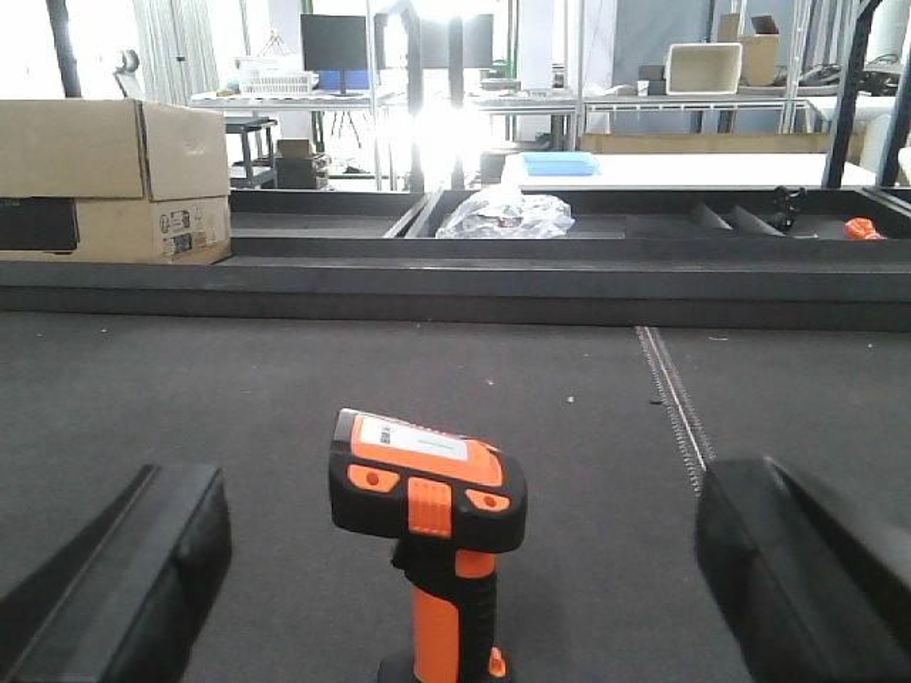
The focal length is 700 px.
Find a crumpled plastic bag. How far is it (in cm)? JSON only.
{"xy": [501, 214], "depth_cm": 161.8}
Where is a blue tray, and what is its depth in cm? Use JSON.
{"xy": [560, 164], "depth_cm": 225.5}
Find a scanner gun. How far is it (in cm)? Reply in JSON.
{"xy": [426, 512], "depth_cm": 33.0}
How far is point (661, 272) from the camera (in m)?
0.901
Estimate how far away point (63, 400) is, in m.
0.778
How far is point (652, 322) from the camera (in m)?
0.926
